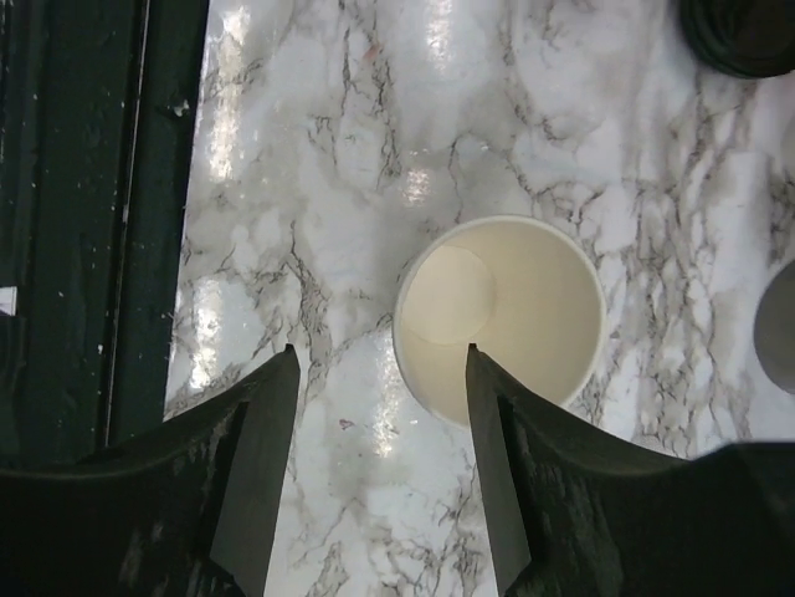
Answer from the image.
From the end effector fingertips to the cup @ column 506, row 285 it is 16.4cm.
